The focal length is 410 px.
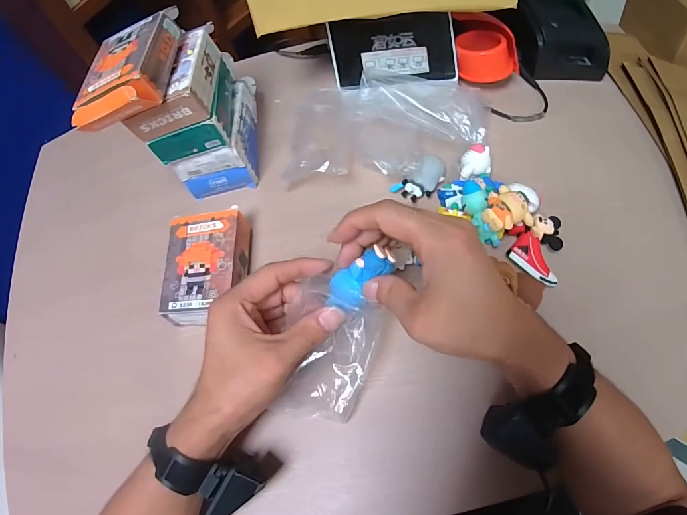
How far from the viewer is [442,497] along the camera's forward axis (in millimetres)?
310

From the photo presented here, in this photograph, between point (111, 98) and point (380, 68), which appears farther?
point (380, 68)

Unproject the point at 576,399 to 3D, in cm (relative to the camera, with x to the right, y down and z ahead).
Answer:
(16.9, 9.4, 24.5)

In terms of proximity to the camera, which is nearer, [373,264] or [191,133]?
[373,264]

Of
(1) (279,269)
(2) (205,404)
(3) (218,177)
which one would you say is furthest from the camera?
(3) (218,177)

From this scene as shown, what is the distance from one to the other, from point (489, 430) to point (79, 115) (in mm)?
422

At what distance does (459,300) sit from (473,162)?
0.218 m

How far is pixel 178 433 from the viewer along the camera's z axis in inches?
10.89

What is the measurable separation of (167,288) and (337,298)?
0.190 metres

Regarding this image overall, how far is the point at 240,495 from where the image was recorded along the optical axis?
281 mm

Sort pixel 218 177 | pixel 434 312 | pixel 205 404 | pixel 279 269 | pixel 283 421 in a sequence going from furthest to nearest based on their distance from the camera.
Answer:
1. pixel 218 177
2. pixel 283 421
3. pixel 279 269
4. pixel 205 404
5. pixel 434 312

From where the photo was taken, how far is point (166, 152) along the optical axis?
1.291 ft

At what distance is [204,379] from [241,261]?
144 mm

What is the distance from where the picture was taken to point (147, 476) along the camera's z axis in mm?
267

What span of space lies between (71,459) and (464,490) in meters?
0.458

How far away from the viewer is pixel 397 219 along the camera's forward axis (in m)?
0.258

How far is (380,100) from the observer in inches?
17.01

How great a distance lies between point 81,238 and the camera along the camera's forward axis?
548 mm

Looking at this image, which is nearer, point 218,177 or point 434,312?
point 434,312

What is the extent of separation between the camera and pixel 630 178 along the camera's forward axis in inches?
16.59

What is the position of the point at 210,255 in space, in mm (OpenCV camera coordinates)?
(-131, -4, 392)

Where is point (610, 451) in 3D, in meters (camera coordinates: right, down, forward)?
(0.205, 0.134, 0.233)

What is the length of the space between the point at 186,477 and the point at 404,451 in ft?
0.619
